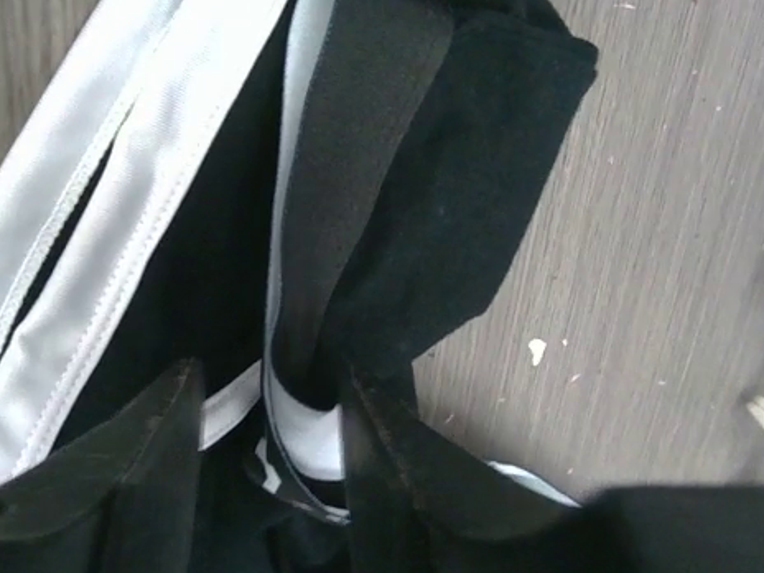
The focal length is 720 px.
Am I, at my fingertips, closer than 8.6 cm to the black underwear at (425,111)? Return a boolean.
True
